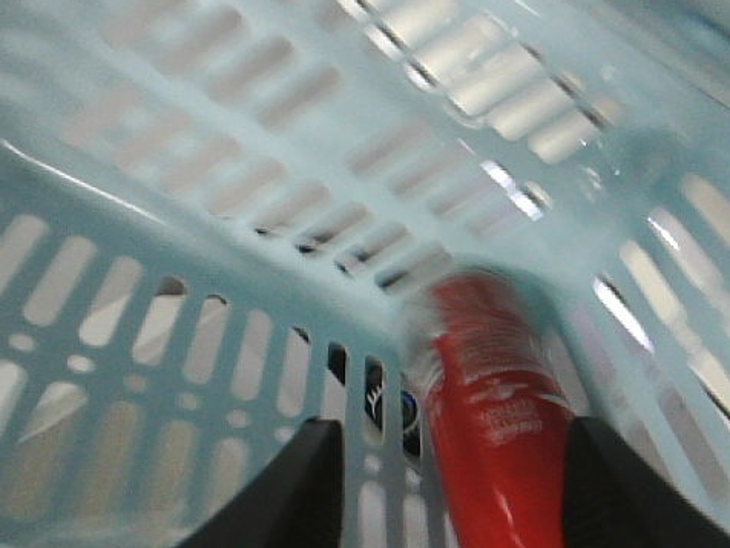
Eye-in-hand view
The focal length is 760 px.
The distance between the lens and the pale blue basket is 295 mm.
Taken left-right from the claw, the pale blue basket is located 83 mm to the left.
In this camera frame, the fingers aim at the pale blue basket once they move up.
